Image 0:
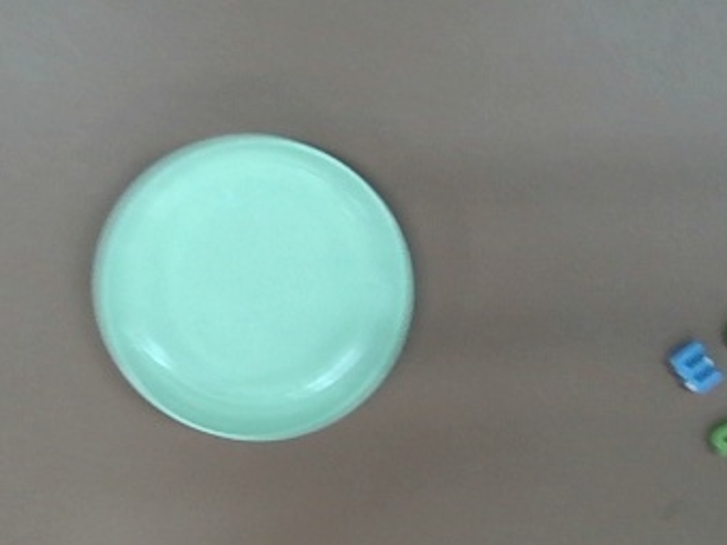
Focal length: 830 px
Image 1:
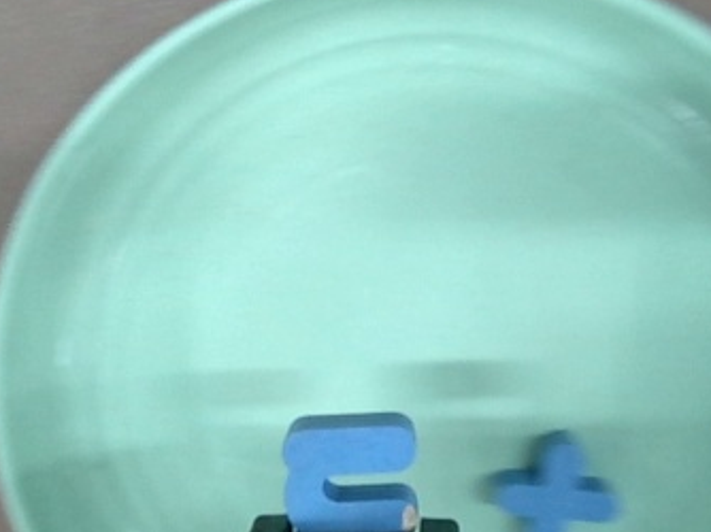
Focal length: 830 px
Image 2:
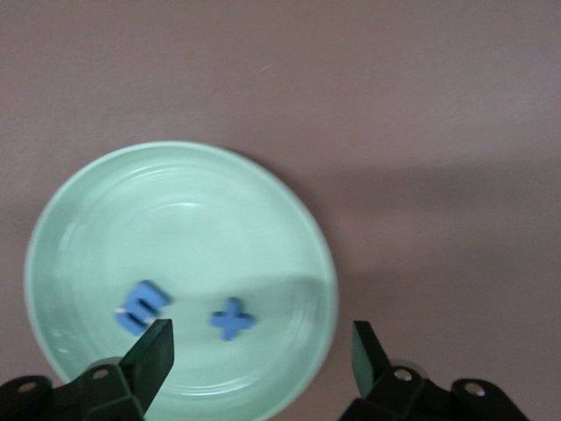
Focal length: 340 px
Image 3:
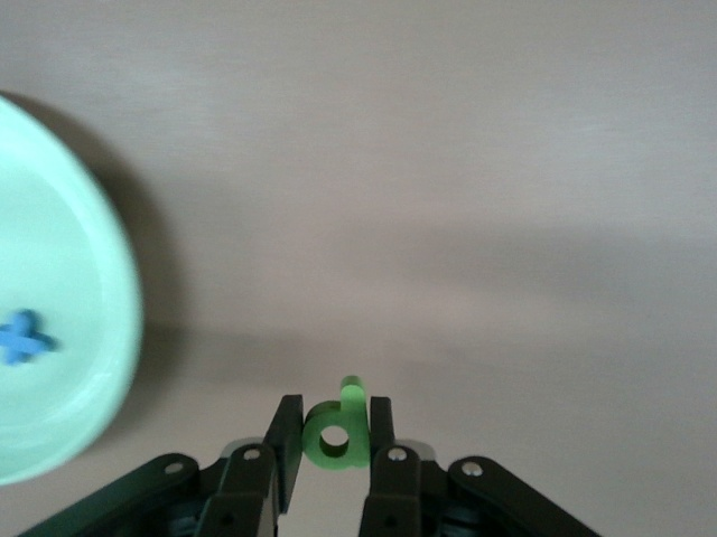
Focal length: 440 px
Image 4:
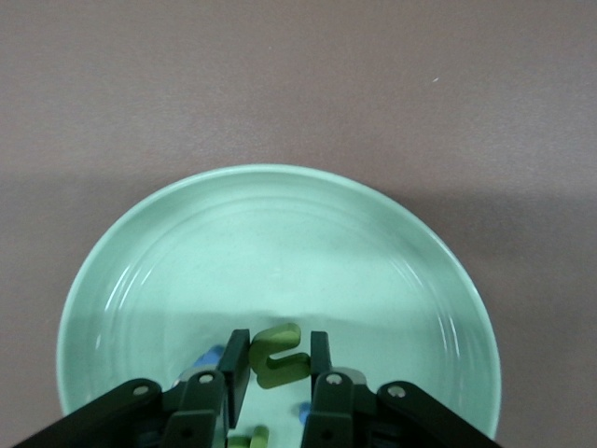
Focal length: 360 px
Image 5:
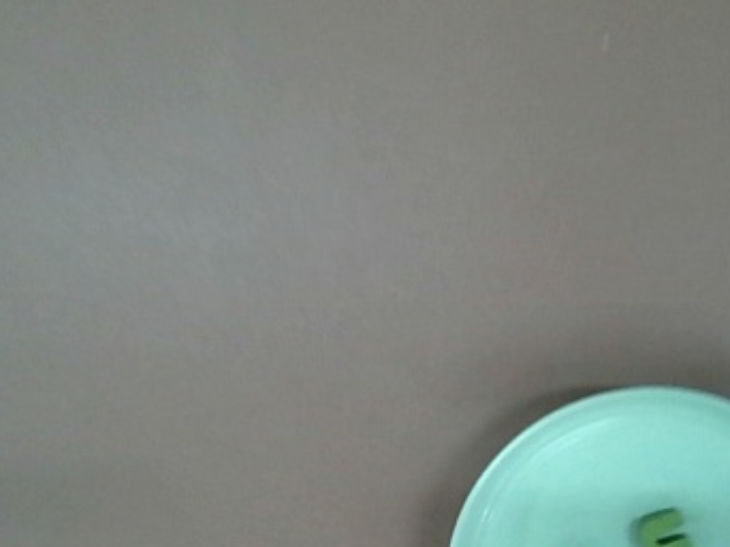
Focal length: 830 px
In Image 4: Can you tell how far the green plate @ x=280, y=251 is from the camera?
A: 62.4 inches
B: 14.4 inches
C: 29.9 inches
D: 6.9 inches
D
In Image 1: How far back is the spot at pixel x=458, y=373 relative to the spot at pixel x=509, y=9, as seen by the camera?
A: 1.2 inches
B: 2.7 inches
A
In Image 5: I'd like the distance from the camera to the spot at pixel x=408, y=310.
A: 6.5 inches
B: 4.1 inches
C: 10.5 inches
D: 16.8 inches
D
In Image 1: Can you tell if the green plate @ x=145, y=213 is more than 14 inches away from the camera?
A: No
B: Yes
A
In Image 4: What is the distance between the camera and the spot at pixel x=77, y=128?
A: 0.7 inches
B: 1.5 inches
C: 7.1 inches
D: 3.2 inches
C
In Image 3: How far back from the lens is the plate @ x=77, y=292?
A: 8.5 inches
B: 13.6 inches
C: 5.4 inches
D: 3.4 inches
A
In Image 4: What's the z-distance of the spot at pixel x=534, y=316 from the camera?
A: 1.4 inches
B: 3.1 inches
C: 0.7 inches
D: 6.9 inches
D
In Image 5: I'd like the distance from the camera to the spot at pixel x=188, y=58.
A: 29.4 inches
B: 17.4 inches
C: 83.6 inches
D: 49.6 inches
B
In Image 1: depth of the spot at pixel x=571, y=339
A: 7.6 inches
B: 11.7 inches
A
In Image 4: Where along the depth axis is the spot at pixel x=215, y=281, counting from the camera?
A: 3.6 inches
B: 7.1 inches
B
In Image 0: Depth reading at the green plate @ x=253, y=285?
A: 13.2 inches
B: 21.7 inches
B
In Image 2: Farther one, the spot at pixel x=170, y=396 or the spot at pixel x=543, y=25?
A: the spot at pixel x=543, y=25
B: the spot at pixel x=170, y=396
B
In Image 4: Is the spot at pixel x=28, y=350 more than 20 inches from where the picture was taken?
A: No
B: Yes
A
